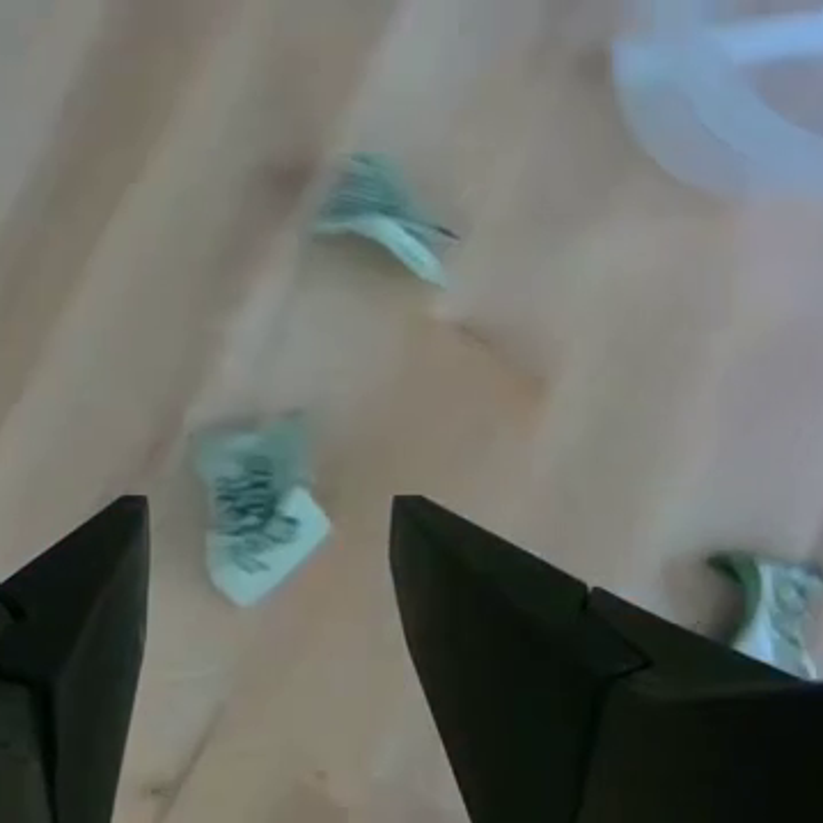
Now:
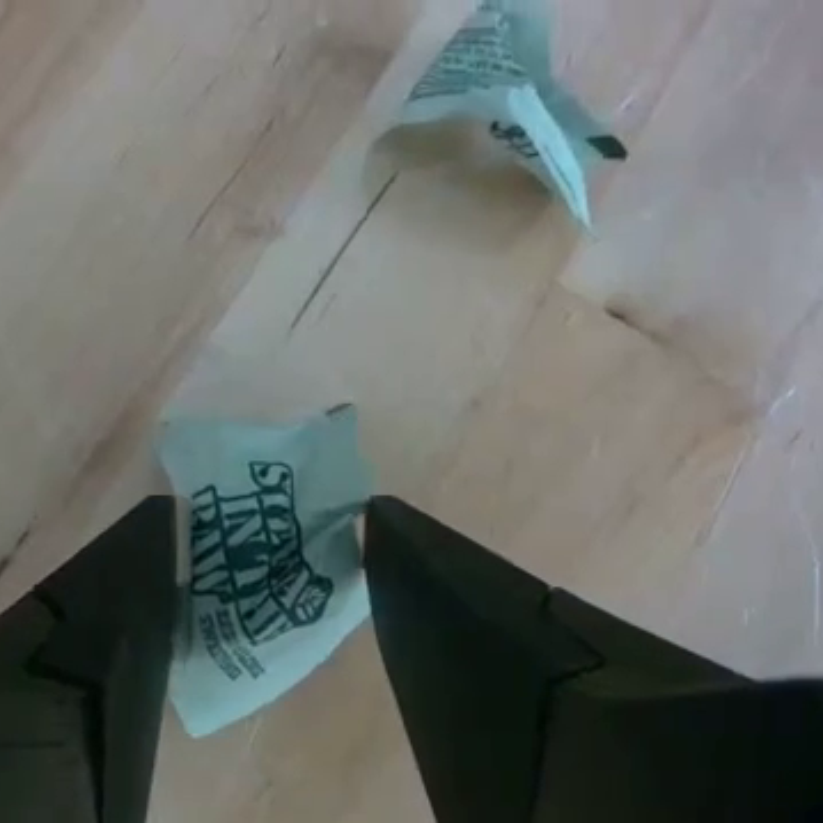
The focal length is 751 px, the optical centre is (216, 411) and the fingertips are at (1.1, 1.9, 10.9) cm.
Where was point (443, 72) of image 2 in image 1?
[336, 203]
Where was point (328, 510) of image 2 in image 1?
[291, 480]
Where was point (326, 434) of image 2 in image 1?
[289, 432]
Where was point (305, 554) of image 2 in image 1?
[277, 506]
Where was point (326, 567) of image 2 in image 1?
[292, 512]
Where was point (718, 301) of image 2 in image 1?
[525, 319]
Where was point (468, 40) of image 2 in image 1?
[350, 182]
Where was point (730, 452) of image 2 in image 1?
[532, 412]
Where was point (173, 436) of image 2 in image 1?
[195, 443]
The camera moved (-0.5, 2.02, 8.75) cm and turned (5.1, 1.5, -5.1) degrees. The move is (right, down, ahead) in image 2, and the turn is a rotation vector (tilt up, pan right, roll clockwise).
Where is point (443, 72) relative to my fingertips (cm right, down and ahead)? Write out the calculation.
Same point in image 1: (336, 203)
Lens distortion: small
Without the rotation = (336, 203) rotated by (-5.1, -1.5, 5.1) degrees = (328, 284)
Parallax in y = 284 − 72 = 212 px
Pixels from centre = 284 − 411 = -127 px
Depth = (focal length × move down − pixels from centre × move ahead) / parallax = (751 × 2.02 − (-127) × 8.75) / 212 = (1517.02 − (-1111.25)) / 212 = 2628.27 / 212 = 12.4 cm
Right of the camera = (x − centre x) × depth / focal length = (443 − 216) × 12.4 / 751 = 3.7 cm
Down from the camera = (y − centre y) × depth / focal length = (72 − 411) × 12.4 / 751 = -5.6 cm
Offset = (right, down, depth) − fingertips = (3.7, -5.6, 12.4) − (1.1, 1.9, 10.9) = (2.6, -7.5, 1.5) cm
Would the fingertips close on that exact spot? no
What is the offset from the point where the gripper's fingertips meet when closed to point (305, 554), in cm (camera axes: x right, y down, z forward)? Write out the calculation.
Same point in image 1: (277, 506)
Lens distortion: small
Without the rotation = (277, 506) rotated by (-5.1, -1.5, 5.1) degrees = (246, 579)
Parallax in x = 246 − 305 = -59 px
Pixels from centre = 246 − 216 = 30 px
Depth = (focal length × move right − pixels from centre × move ahead) / parallax = (751 × (-0.5) − 30 × 8.75) / (-59) = (-375.5 − 262.5) / (-59) = -638 / (-59) = 10.8 cm
Right of the camera = (x − centre x) × depth / focal length = (305 − 216) × 10.8 / 751 = 1.3 cm
Down from the camera = (y − centre y) × depth / focal length = (554 − 411) × 10.8 / 751 = 2.1 cm
Offset = (right, down, depth) − fingertips = (1.3, 2.1, 10.8) − (1.1, 1.9, 10.9) = (0.2, 0.2, -0.1) cm
Would the fingertips close on that exact spot? yes
